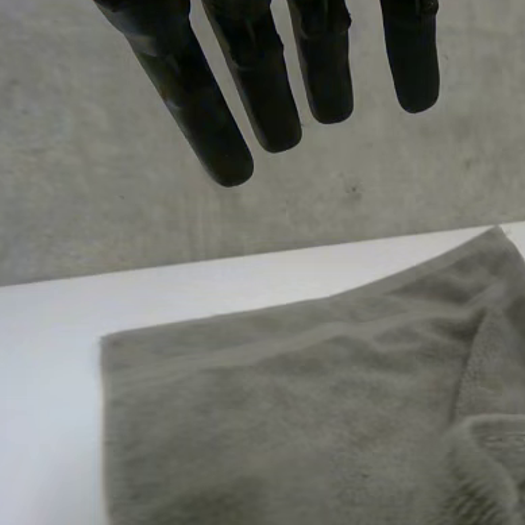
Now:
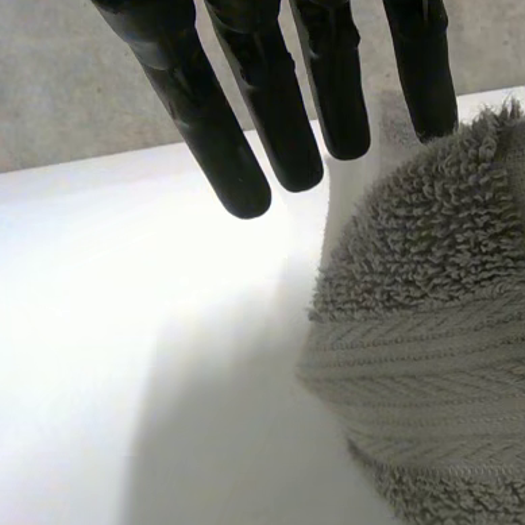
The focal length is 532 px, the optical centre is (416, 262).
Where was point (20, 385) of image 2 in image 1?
out of view
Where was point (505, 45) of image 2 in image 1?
[283, 212]
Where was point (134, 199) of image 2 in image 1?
out of view
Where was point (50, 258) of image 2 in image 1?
out of view
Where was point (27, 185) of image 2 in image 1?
out of view
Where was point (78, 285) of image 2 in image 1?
out of view
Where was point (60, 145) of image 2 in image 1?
out of view
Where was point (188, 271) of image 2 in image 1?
out of view
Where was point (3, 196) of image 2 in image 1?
out of view
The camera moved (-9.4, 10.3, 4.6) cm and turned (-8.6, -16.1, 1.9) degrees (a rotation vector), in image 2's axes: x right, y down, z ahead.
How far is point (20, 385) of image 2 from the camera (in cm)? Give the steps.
In image 1: out of view, so can't triangulate
Estimated depth ~ 21.0 cm
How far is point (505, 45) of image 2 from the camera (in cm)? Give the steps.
In image 1: (283, 212)
Lens distortion: small
Without the rotation = (283, 212) rotated by (8.6, 16.1, -1.9) degrees = (431, 134)
Parallax in y = 134 - 45 = 89 px
Pixels from centre = 134 - 262 = -128 px
Depth = (focal length * move down - pixels from centre * move ahead) / parallax = (532 * 10.3 - (-128) * 4.6) / 89 = (5479.6 - (-588.8)) / 89 = 6068.4 / 89 = 68.2 cm
